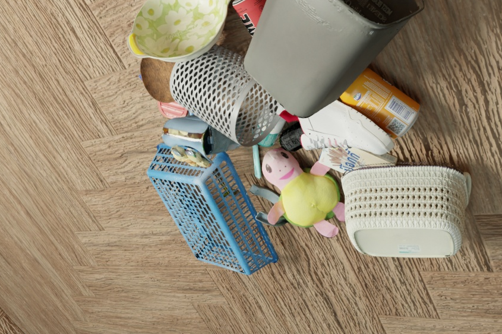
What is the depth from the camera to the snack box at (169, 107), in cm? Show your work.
Edge pixels: (138, 75), (192, 116)
Actual size across the view ≈ 15.4 cm
Apparent size = √((192 - 138)² + (116 - 75)²) = 68 px
Focal length ≈ 550 px
Depth = focal length × actual size / apparent size = 550 × 15.4 / 68 = 124.6 cm
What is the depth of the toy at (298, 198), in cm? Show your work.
Edge pixels: (268, 150), (334, 236)
Actual size across the view ≈ 24.1 cm
Apparent size = √((334 - 268)² + (236 - 150)²) = 108 px
Depth = focal length × actual size / apparent size = 550 × 24.1 / 108 = 122.7 cm
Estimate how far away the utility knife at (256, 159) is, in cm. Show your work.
Edge pixels: (255, 144), (258, 179)
Actual size across the view ≈ 8.1 cm
Apparent size = √((258 - 255)² + (179 - 144)²) = 35 px
Depth = focal length × actual size / apparent size = 550 × 8.1 / 35 = 127.3 cm
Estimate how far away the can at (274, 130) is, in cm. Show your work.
Edge pixels: (279, 103), (263, 147)
Actual size across the view ≈ 9.8 cm
Apparent size = √((279 - 263)² + (147 - 103)²) = 47 px
Depth = focal length × actual size / apparent size = 550 × 9.8 / 47 = 114.7 cm
